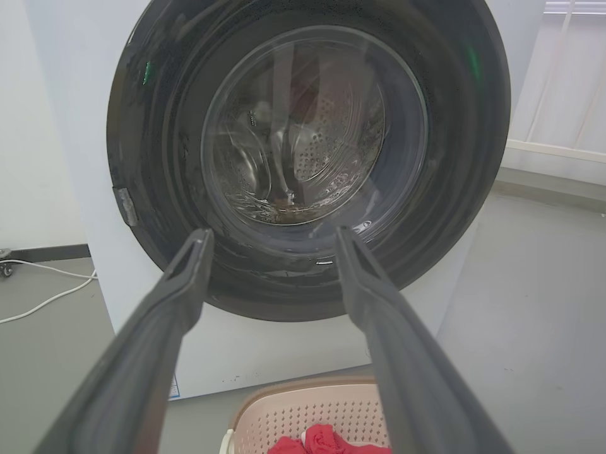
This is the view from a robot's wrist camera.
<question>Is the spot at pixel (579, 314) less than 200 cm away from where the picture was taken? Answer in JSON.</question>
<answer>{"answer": true}</answer>
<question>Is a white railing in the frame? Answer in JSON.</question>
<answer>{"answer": true}</answer>
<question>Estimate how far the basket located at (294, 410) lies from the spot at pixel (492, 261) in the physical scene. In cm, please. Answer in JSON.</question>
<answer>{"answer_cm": 90.0}</answer>
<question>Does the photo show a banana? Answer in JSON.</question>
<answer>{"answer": false}</answer>
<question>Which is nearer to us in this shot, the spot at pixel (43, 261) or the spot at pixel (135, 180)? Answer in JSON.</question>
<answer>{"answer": "spot at pixel (135, 180)"}</answer>
